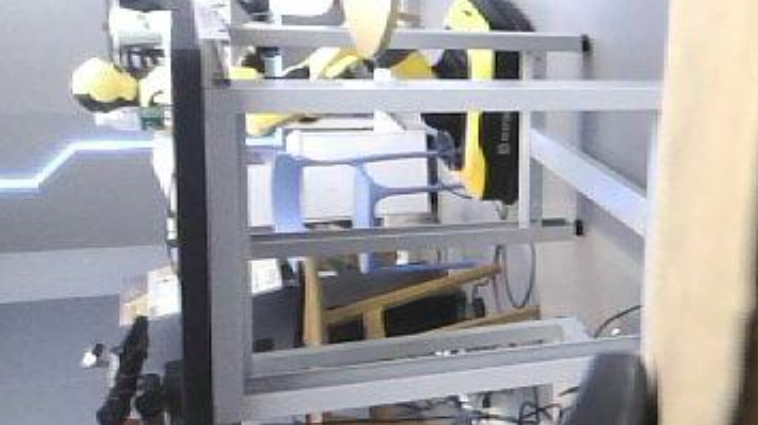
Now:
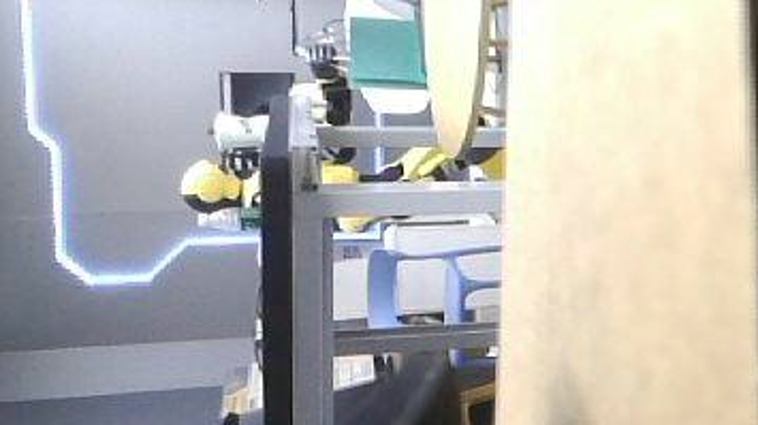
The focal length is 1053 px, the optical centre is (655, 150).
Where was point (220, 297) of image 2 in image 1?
[114, 204]
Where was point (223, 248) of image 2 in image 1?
[113, 153]
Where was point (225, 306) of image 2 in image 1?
[119, 212]
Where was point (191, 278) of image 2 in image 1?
[81, 184]
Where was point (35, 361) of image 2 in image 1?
out of view
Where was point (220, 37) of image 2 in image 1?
out of view
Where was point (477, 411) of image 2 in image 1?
[392, 314]
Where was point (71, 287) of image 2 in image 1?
out of view
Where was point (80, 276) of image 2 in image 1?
out of view
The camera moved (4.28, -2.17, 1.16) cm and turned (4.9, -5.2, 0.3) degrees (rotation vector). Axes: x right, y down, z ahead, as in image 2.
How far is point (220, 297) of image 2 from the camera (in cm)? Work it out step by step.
Match in image 1: (114, 204)
Lens distortion: small
Without the rotation = (114, 204) rotated by (-4.9, 5.2, -0.3) degrees = (227, 293)
Parallax in x = 227 − 220 = 7 px, too small to triangulate
Depth by eye ≈ 598.8 cm
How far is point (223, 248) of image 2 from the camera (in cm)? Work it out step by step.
Match in image 1: (113, 153)
Lens distortion: small
Without the rotation = (113, 153) rotated by (-4.9, 5.2, -0.3) degrees = (227, 244)
Parallax in x = 227 − 223 = 4 px, too small to triangulate
Depth by eye ≈ 597.0 cm
